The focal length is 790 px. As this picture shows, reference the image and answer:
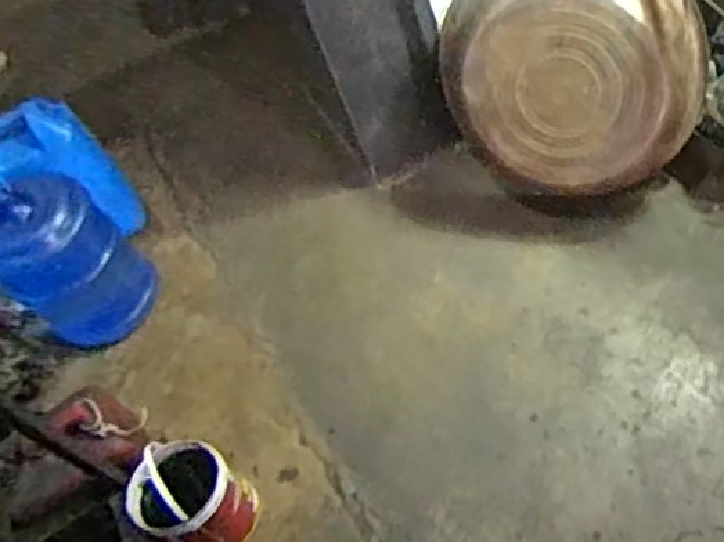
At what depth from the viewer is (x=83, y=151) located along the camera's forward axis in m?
2.03

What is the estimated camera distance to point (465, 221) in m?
2.03

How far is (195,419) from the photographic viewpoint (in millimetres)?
1879

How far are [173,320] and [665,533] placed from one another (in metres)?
1.25

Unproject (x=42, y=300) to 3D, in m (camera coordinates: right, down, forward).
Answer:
(-0.649, 0.060, 1.928)

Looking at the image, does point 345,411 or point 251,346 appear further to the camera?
point 251,346

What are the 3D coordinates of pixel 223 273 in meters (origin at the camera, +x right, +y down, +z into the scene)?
(-0.320, 0.003, 2.129)

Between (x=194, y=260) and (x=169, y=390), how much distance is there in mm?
368

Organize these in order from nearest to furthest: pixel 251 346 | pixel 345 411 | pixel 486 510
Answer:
1. pixel 486 510
2. pixel 345 411
3. pixel 251 346

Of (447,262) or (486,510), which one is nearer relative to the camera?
(486,510)

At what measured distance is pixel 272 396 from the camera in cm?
186.9

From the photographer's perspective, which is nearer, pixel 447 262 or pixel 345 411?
pixel 345 411

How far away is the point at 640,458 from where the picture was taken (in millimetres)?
1575

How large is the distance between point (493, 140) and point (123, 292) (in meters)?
0.93

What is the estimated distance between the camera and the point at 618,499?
5.041 feet

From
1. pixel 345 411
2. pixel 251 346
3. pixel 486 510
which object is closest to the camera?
pixel 486 510

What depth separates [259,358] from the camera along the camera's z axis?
1.94 m

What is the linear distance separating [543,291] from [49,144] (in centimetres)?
113.7

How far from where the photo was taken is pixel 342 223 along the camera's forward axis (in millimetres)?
2137

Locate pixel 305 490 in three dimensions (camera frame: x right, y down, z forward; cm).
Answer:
(-9.9, 45.0, 172.8)

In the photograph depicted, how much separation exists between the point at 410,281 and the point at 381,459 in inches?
17.87

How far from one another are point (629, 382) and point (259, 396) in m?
0.82

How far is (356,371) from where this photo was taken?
182.9 cm
